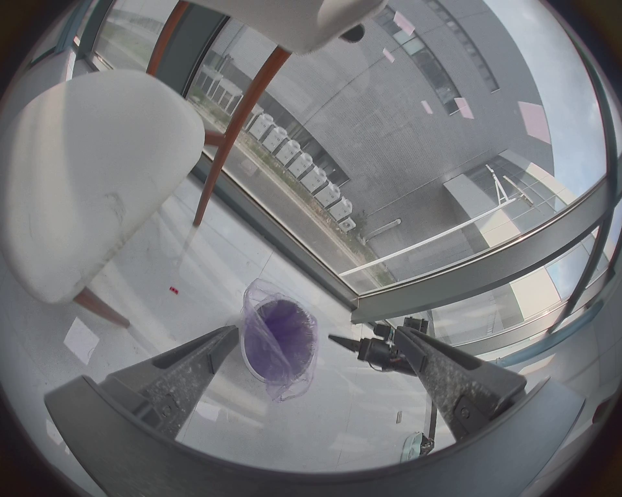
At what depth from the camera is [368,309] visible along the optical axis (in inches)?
35.98

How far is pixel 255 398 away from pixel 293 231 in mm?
701

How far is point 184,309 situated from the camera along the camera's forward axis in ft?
1.371

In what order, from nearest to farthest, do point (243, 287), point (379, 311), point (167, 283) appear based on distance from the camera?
point (167, 283)
point (243, 287)
point (379, 311)

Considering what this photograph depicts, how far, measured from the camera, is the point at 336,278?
0.926 meters

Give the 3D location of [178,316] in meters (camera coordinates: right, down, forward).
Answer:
(-0.391, 0.204, 0.399)

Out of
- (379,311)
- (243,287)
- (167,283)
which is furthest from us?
(379,311)

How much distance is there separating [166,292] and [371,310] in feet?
3.106

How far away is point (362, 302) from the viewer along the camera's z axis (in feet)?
3.202

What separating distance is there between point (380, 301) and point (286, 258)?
1.879ft

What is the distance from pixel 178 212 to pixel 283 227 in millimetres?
445

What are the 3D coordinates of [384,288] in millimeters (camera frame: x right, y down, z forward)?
(419, 230, 901)

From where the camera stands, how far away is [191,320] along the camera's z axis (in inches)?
16.62

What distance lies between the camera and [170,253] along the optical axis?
0.441 m

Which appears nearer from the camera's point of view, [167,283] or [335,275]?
[167,283]

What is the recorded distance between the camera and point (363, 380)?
0.850 metres

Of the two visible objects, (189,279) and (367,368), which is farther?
(367,368)

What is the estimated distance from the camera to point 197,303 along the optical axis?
17.92 inches

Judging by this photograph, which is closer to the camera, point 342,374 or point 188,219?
point 188,219

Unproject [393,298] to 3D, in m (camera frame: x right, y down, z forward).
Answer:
(0.443, 0.270, 0.826)

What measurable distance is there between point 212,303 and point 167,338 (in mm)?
180

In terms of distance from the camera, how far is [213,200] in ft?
2.035

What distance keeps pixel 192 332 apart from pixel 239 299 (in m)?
0.198
